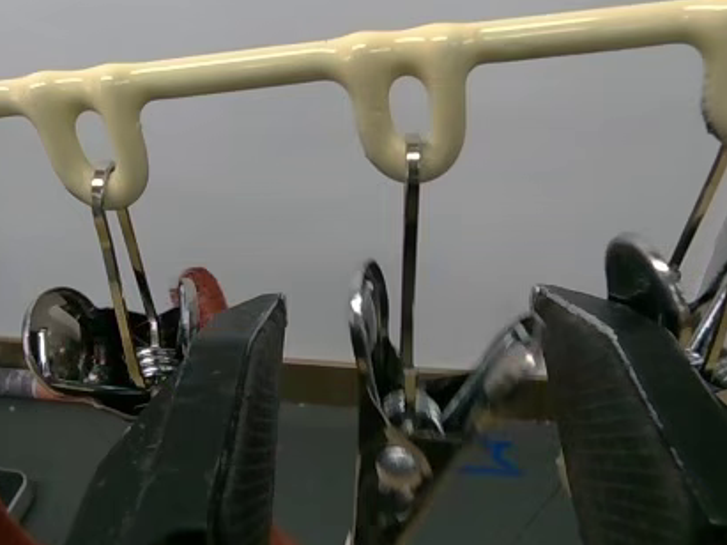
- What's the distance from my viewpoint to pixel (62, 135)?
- 10cm
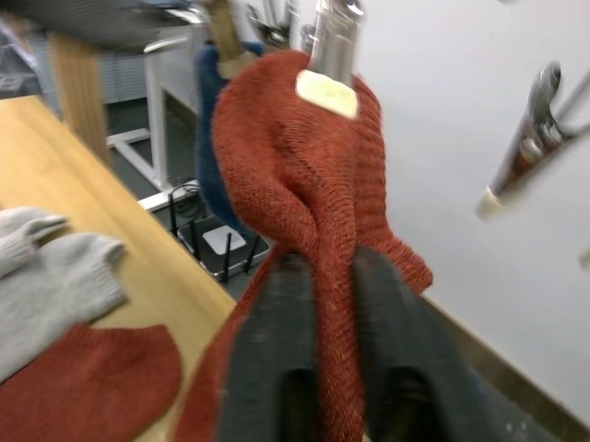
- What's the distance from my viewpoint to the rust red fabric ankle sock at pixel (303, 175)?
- 10cm
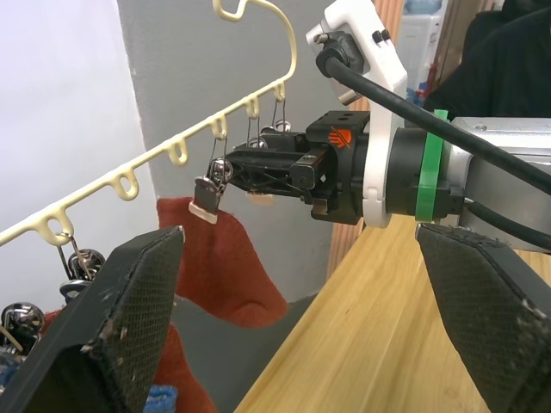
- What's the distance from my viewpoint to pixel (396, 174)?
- 17cm
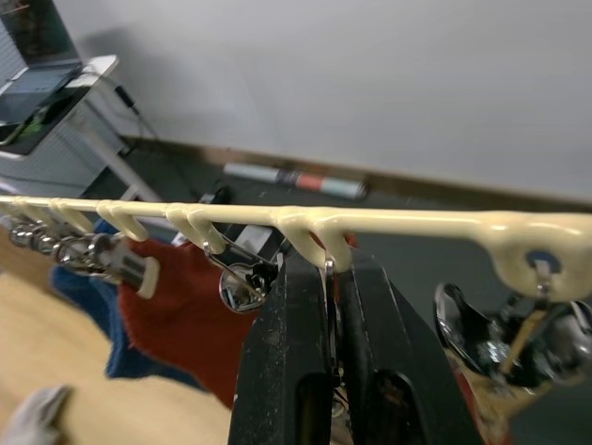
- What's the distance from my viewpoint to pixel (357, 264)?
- 8cm
